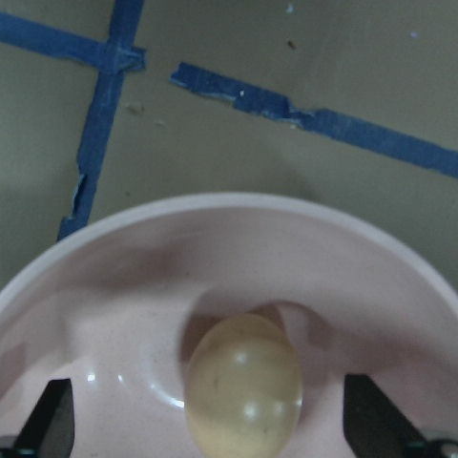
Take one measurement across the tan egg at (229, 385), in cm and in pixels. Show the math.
Physical size ≈ 4.1 cm
Opposite edges: (185, 385), (302, 385)
Size in pixels = 302 − 185 = 117 px
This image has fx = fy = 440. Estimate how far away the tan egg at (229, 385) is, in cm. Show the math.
Distance from the camera = focal length × physical size / size in pixels = 440 × 4.1 / 117 = 15.4 cm
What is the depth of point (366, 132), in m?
0.167
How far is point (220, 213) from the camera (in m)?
0.156
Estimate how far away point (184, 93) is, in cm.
16.2
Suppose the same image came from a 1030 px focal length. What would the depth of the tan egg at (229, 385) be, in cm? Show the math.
Distance from the camera = focal length × physical size / size in pixels = 1030 × 4.1 / 117 = 36.1 cm
